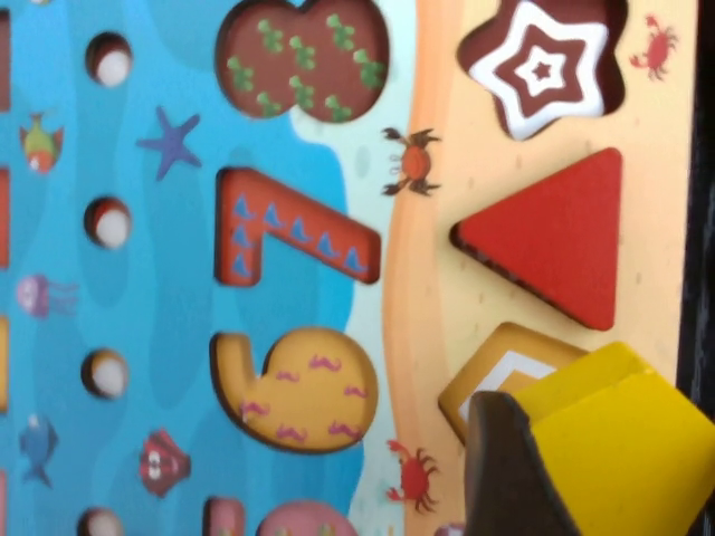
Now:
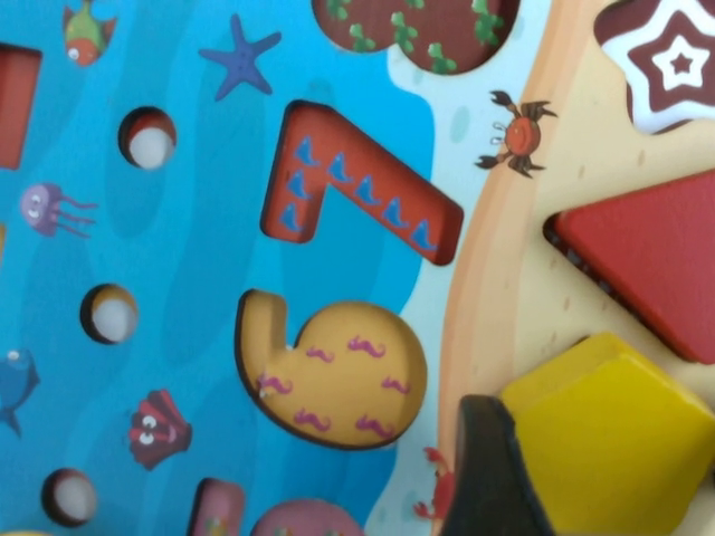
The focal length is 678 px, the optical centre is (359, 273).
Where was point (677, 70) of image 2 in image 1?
[539, 77]
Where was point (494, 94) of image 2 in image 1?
[385, 131]
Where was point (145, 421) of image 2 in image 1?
[151, 458]
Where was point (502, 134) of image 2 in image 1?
[398, 164]
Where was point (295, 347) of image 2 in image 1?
[264, 374]
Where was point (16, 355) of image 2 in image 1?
[35, 421]
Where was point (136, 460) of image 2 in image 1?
[149, 491]
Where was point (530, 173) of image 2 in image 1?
[428, 192]
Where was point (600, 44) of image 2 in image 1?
[465, 70]
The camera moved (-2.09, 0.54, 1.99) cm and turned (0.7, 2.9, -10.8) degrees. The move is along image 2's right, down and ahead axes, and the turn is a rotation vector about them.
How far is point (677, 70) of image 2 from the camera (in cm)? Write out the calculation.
Same point in image 1: (539, 77)
Lens distortion: small
Corrected for the turn = (539, 77) rotated by (-0.7, -2.9, 10.8) degrees = (534, 122)
Shift in x = 534 − 677 = -143 px
Pixels from centre = 534 − 359 = 175 px
Depth = (focal length × move right − pixels from centre × move ahead) / shift = (678 × (-2.09) − 175 × 1.99) / (-143) = (-1417.02 − 348.25) / (-143) = -1765.27 / (-143) = 12.3 cm
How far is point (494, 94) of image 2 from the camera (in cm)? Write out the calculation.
Same point in image 1: (385, 131)
Lens distortion: small
Corrected for the turn = (385, 131) rotated by (-0.7, -2.9, 10.8) degrees = (376, 144)
Shift in x = 376 − 494 = -118 px
Pixels from centre = 376 − 359 = 17 px
Depth = (focal length × move right − pixels from centre × move ahead) / shift = (678 × (-2.09) − 17 × 1.99) / (-118) = (-1417.02 − 33.83) / (-118) = -1450.85 / (-118) = 12.3 cm
